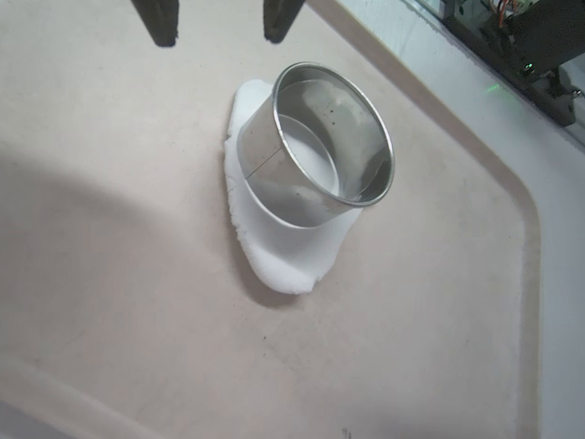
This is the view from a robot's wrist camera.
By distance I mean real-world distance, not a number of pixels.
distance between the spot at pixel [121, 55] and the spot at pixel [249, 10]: 0.089 meters.
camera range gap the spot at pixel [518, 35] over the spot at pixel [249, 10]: 0.160 meters.
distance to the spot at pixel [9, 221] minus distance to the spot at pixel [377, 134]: -0.070 meters.
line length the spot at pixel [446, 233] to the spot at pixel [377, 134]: 0.099 meters.
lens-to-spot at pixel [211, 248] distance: 0.143 meters.
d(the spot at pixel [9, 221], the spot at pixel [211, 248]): 0.079 meters.
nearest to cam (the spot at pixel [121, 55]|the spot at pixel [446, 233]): The spot at pixel [121, 55].
